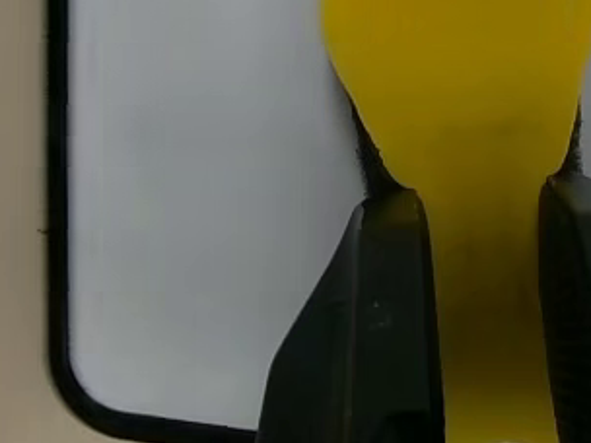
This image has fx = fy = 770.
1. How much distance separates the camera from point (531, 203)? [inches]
3.6in.
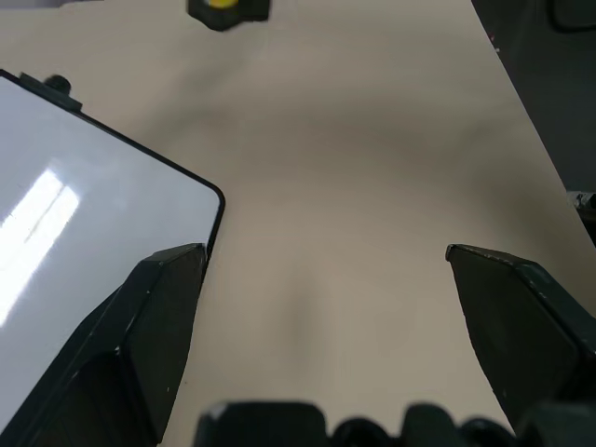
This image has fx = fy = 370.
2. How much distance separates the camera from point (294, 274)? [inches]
9.4in.
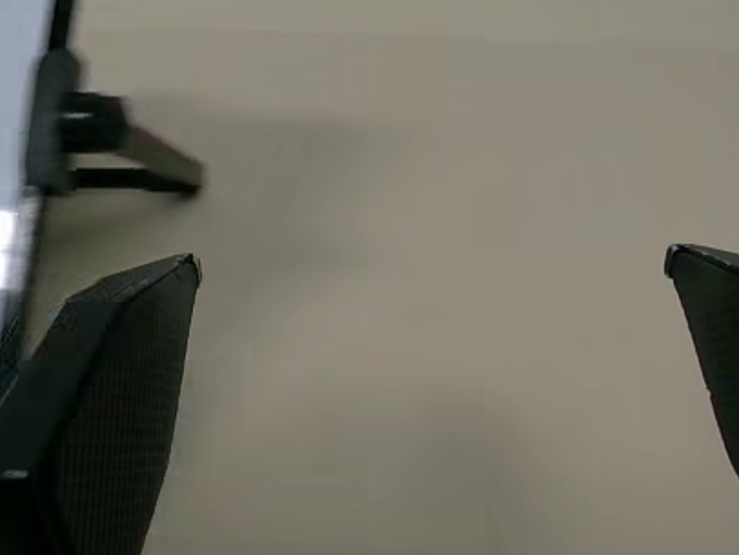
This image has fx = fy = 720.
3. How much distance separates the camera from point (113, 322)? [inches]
2.9in.
